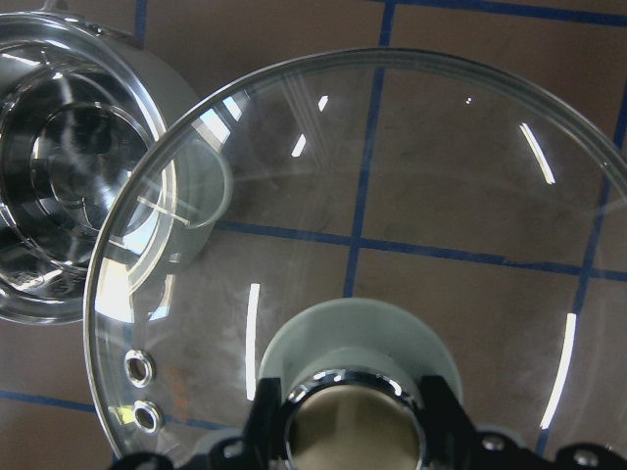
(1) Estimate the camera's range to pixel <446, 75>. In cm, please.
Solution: Around 18.0 centimeters.
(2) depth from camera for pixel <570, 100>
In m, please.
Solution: It's roughly 0.429 meters from the lens.
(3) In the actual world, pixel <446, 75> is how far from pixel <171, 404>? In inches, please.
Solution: The distance is about 7.6 inches.
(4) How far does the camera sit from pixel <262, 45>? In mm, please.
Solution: Approximately 441 millimeters.
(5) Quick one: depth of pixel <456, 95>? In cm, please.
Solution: 18.6 centimeters from the camera.
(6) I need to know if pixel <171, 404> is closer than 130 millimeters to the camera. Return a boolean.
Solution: false
